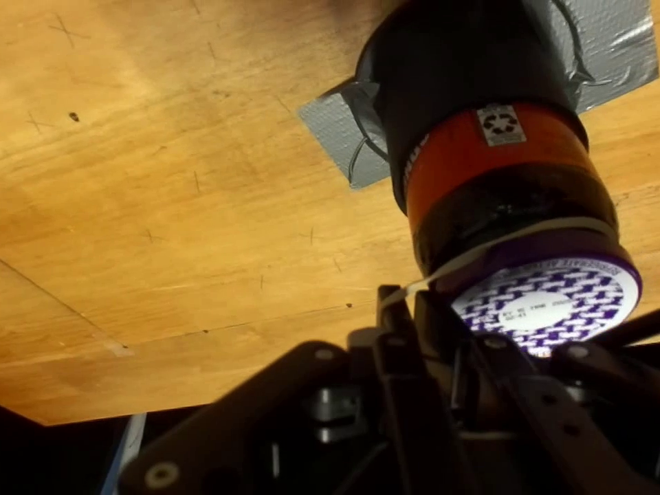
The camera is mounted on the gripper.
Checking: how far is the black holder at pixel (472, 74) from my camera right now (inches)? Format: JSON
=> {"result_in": 7.7}
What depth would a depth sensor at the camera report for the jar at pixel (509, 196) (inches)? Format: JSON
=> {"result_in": 6.3}
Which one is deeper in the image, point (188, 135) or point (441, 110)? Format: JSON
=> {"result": "point (188, 135)"}
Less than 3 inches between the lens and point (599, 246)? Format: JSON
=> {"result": false}
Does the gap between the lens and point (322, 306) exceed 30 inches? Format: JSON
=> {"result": false}
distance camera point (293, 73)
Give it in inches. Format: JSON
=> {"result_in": 9.9}
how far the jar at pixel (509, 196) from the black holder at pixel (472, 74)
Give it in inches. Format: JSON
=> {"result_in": 2.4}
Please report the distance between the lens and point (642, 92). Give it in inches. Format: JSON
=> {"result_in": 10.3}
